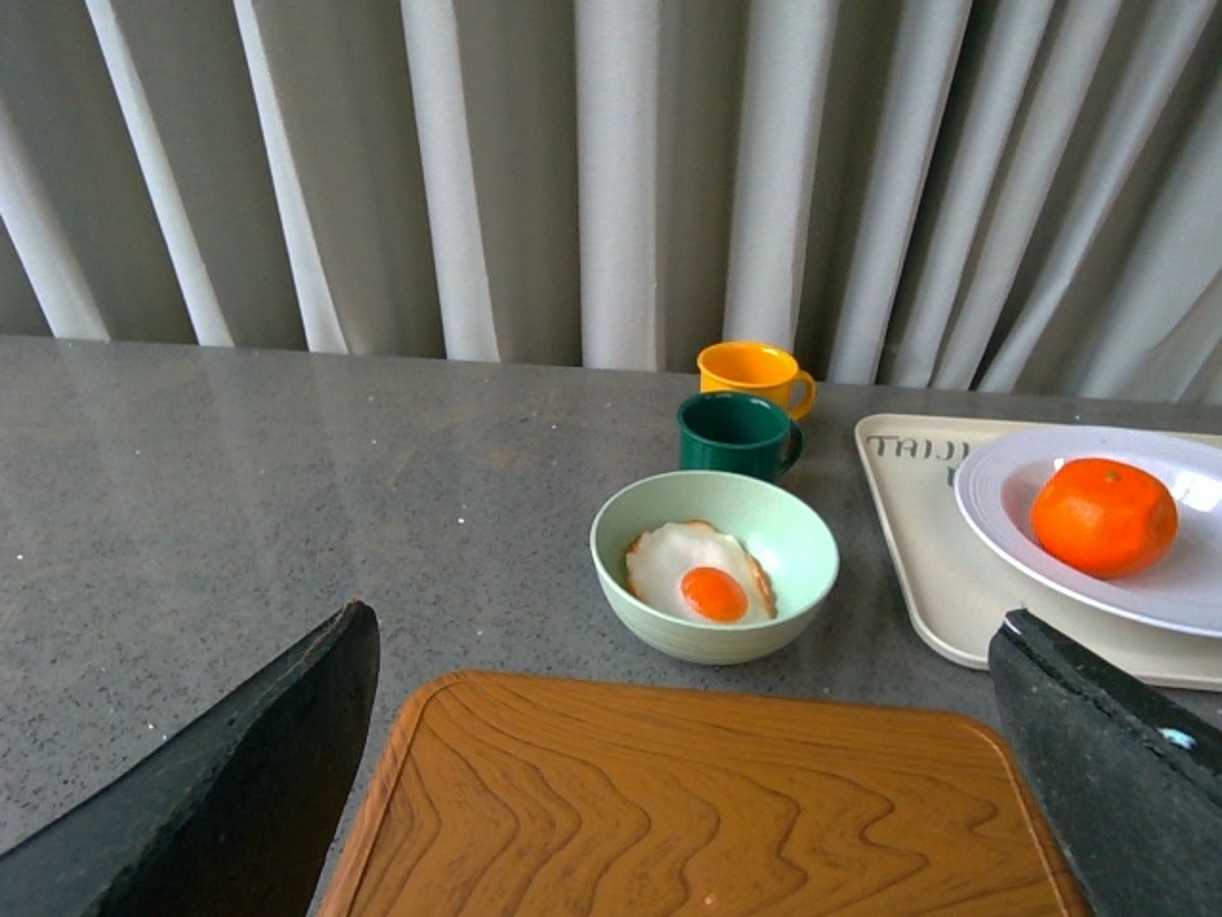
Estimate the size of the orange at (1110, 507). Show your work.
True span ≈ 6.7 cm
Edge pixels: (1079, 570), (1130, 467)
Span in pixels = √((1130 − 1079)² + (570 − 467)²) = 115 px
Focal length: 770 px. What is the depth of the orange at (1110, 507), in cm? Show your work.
Distance = focal length × true span / span in pixels = 770 × 6.7 / 115 = 44.9 cm
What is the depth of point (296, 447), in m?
0.581
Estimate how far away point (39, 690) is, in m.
0.382
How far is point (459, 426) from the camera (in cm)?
61.0
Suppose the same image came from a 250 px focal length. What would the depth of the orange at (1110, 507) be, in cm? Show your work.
Distance = focal length × true span / span in pixels = 250 × 6.7 / 115 = 14.6 cm
